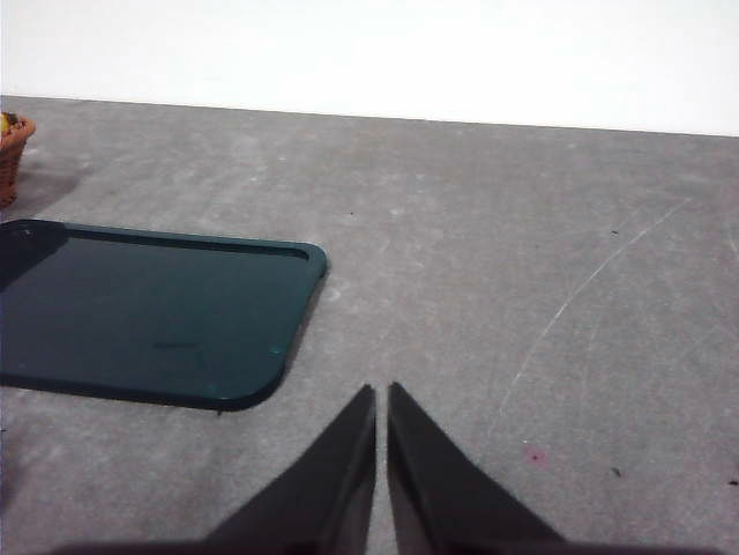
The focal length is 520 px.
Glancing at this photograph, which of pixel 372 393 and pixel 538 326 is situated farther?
pixel 538 326

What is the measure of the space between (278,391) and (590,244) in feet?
0.931

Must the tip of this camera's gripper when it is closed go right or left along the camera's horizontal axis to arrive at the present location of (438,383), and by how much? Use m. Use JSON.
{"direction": "right", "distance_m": 0.032}

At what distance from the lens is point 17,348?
11.84 inches

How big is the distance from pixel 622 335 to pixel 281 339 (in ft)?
0.698

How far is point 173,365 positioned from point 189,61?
1.781ft

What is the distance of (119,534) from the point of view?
21.4 cm

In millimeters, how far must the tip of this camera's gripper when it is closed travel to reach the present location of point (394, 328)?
207

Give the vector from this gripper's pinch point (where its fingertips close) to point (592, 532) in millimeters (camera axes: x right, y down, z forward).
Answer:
(89, 78, 97)

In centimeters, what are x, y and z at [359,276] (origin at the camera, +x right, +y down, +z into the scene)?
(-1.4, 0.1, 37.9)

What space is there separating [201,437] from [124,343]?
0.290ft

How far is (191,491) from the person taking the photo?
232mm

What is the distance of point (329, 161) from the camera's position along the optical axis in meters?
0.570

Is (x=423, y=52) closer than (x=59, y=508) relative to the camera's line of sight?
No

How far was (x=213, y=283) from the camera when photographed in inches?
14.19

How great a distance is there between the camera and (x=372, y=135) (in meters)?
0.646

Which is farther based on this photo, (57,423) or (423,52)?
(423,52)

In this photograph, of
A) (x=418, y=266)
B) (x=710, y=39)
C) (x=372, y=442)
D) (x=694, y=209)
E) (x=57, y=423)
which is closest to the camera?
(x=372, y=442)

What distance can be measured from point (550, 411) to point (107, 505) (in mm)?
215

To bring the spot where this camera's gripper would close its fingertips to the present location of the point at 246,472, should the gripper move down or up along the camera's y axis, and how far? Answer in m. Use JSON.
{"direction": "down", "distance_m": 0.061}

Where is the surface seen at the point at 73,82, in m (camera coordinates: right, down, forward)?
(-0.427, -0.271, 0.732)

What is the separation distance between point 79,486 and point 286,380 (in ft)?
0.349

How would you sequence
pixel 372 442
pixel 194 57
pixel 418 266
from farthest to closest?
pixel 194 57
pixel 418 266
pixel 372 442

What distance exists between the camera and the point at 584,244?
428 mm

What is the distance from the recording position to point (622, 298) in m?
0.365

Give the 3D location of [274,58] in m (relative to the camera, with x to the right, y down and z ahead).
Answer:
(-0.136, -0.283, 0.681)

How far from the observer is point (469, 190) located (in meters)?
0.513
